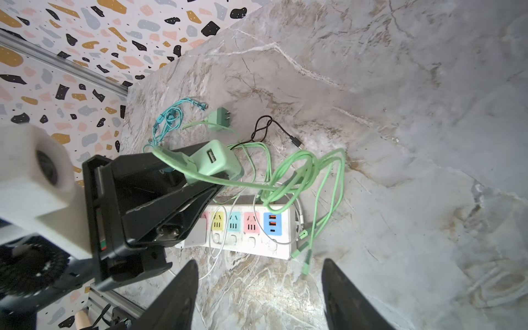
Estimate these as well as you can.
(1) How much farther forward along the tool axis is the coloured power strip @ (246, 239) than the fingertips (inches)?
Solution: Around 6.9 inches.
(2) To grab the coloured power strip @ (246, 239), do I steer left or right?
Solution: Left.
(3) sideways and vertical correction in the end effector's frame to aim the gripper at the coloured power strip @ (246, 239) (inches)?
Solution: Left 1.0 inches; down 6.8 inches.
